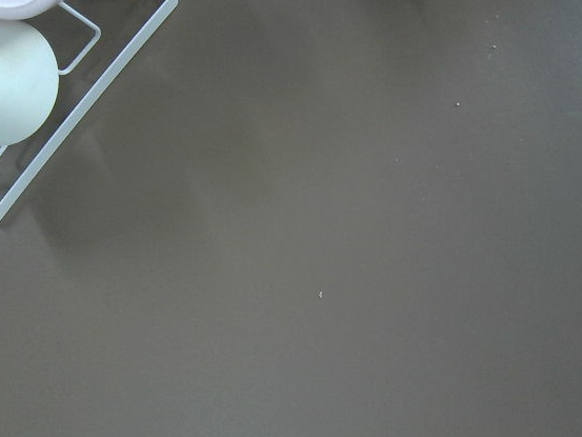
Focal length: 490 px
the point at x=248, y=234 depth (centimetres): 37.4
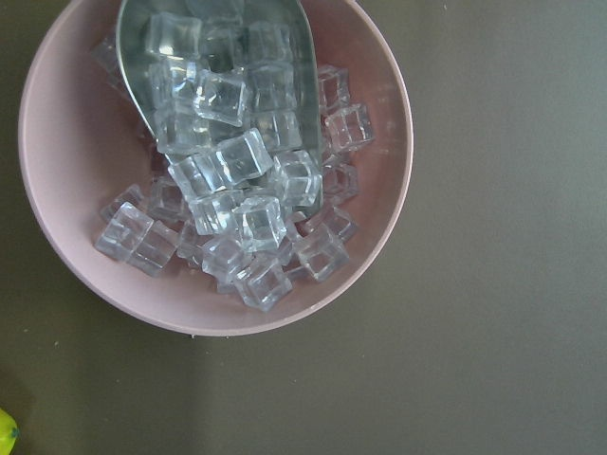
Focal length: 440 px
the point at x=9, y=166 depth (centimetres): 31.2
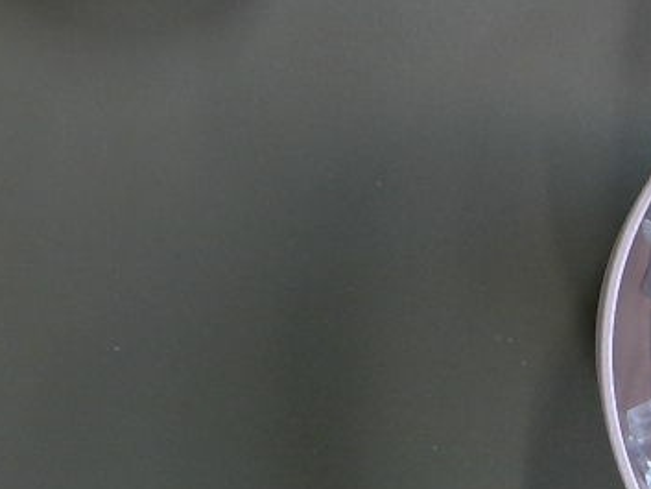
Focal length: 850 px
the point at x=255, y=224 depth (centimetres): 35.7
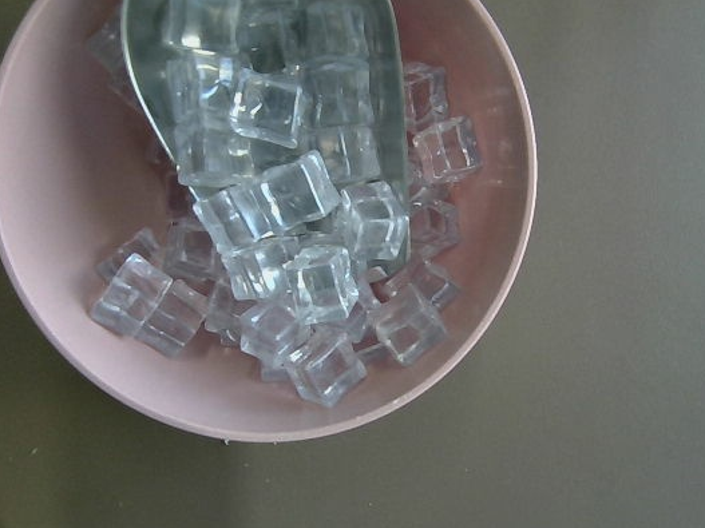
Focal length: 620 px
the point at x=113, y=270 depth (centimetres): 27.1
